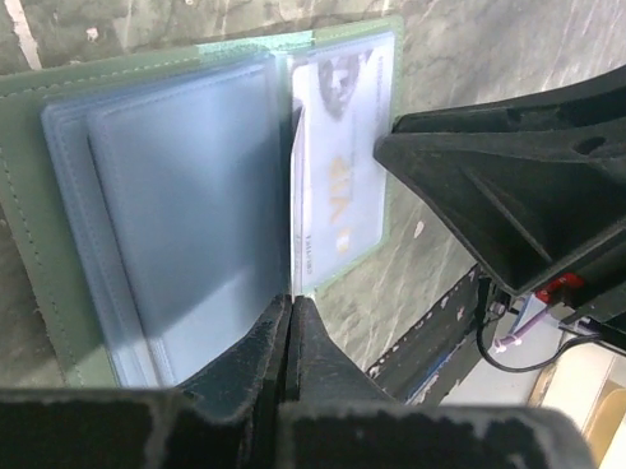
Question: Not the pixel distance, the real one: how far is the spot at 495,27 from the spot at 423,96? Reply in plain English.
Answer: The straight-line distance between the spot at 495,27 and the spot at 423,96 is 7.4 centimeters.

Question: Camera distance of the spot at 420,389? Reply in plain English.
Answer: The photo places the spot at 420,389 at a depth of 35.8 centimeters.

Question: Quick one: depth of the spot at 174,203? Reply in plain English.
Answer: The spot at 174,203 sits 13.8 centimeters from the camera.

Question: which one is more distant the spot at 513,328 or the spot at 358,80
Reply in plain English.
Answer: Of the spot at 513,328 and the spot at 358,80, the camera is farther from the spot at 513,328.

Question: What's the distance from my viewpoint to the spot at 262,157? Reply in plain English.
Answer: From where the picture was taken, the spot at 262,157 is about 15.9 centimeters away.

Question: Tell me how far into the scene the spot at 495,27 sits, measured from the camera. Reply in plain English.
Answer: Relative to the camera, the spot at 495,27 sits at a depth of 27.3 centimeters.

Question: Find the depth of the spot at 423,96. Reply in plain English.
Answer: Seen from the camera, the spot at 423,96 lies at a depth of 24.0 centimeters.

